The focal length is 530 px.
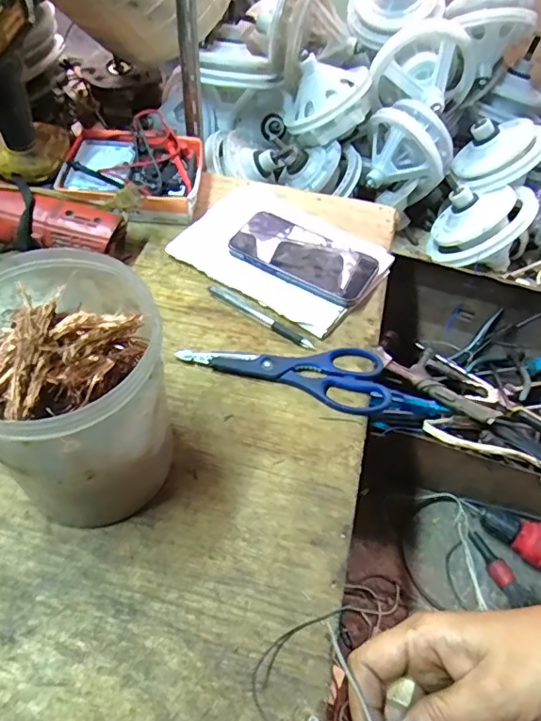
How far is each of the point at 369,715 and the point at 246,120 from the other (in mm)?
874

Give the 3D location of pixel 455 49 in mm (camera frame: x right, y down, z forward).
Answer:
(276, -465, 797)

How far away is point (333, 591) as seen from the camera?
16.22 inches

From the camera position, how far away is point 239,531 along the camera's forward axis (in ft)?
1.433

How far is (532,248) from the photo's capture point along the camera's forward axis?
35.07 inches

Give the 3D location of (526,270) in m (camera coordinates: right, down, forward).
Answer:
(0.402, -0.142, 0.840)

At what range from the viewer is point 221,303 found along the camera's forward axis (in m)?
0.578

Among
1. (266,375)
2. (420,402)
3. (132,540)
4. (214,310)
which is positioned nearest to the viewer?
(132,540)

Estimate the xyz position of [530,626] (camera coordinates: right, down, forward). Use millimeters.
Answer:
(132, 135, 271)

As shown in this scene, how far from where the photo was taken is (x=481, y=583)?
728 millimetres

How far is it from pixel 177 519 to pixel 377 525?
0.421 m

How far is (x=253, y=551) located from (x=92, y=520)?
0.129 meters

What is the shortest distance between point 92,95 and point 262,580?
843mm

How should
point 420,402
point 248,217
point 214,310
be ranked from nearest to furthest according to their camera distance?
point 214,310, point 248,217, point 420,402

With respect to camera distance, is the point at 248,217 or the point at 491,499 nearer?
the point at 248,217

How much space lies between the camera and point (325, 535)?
1.436ft

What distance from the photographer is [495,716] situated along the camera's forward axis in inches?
9.83

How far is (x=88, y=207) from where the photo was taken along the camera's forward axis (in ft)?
1.884

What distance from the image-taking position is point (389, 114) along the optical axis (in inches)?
31.22

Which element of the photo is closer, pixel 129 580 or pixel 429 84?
pixel 129 580

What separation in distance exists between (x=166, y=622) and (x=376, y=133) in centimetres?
76.4

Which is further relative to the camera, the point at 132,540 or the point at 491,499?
the point at 491,499

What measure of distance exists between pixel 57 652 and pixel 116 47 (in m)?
0.784
